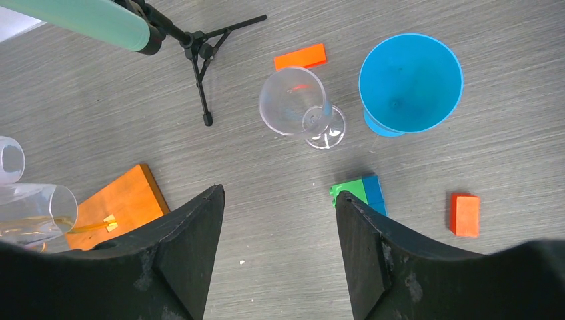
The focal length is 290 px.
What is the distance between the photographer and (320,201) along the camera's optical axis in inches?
16.83

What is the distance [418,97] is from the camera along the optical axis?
0.317 meters

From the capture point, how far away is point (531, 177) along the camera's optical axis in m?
0.360

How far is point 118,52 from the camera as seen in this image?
1.698 feet

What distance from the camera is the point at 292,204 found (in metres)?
0.439

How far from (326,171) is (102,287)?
1.260 ft

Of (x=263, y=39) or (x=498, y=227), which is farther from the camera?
(x=263, y=39)

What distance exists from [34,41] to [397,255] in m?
0.771

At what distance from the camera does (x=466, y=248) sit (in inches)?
14.93

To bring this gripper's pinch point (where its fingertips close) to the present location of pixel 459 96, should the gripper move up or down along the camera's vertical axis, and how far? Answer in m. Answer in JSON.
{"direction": "up", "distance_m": 0.069}

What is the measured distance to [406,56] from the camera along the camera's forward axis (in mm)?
283

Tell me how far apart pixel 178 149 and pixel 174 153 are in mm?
11

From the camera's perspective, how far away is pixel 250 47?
1.486 ft

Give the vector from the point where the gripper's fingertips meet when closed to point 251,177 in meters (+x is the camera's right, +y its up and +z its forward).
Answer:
(-0.048, -0.009, 0.305)

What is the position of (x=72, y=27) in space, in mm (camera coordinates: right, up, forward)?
(-152, 95, 204)

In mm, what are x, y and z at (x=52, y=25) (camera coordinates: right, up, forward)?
(-452, 264, 557)

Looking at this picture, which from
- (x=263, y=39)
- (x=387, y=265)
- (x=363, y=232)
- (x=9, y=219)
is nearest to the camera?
(x=387, y=265)

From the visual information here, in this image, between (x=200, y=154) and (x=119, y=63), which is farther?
(x=119, y=63)

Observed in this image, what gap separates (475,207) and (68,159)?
0.682 m

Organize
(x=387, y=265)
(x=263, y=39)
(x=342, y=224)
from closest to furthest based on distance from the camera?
(x=387, y=265) → (x=342, y=224) → (x=263, y=39)

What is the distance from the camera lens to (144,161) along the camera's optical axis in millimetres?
505

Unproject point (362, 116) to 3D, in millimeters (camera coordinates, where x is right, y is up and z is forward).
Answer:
(112, 64, 411)

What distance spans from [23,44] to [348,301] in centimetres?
77.7

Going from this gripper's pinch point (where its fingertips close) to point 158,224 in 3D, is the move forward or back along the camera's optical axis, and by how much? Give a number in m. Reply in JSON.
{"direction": "back", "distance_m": 0.056}

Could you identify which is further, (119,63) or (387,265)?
(119,63)

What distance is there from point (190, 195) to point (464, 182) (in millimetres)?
411

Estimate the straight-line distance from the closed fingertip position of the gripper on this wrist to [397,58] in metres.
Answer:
0.218
